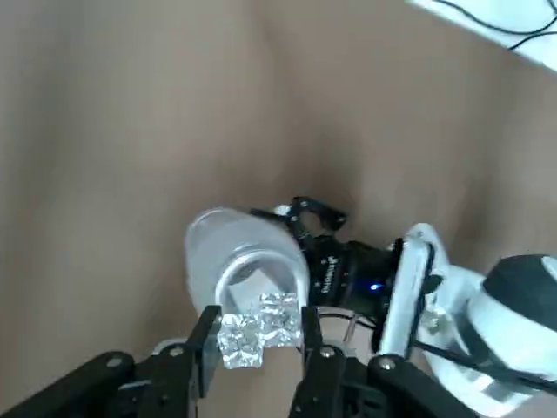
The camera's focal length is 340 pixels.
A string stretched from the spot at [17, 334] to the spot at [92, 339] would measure 7.6cm.
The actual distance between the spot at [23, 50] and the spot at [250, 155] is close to 27.2cm.
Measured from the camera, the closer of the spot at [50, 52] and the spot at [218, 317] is the spot at [218, 317].
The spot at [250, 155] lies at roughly 44.9cm from the camera.
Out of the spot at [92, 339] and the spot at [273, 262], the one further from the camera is the spot at [92, 339].
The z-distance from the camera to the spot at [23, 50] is 36.5cm.
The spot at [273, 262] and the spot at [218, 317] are 11.3cm apart.
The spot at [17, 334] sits 37.6cm from the camera.
